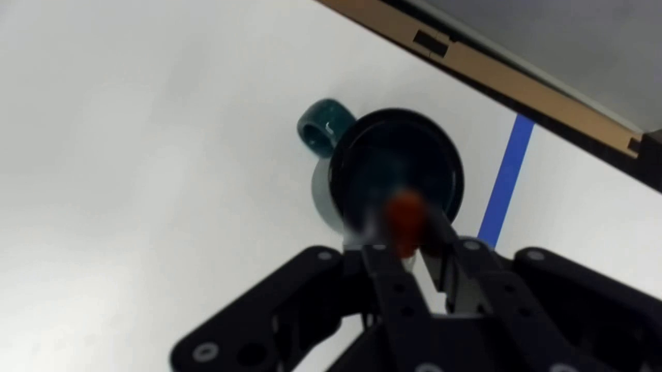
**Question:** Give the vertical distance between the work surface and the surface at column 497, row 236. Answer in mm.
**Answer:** 0 millimeters

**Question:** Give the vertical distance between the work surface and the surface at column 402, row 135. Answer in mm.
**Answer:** 104 millimeters

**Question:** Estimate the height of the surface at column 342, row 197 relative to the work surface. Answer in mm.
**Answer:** 106 millimeters

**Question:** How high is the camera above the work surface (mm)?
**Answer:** 335 millimeters

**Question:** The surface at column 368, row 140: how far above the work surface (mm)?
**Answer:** 102 millimeters

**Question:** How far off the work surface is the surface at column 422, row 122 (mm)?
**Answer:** 109 millimeters

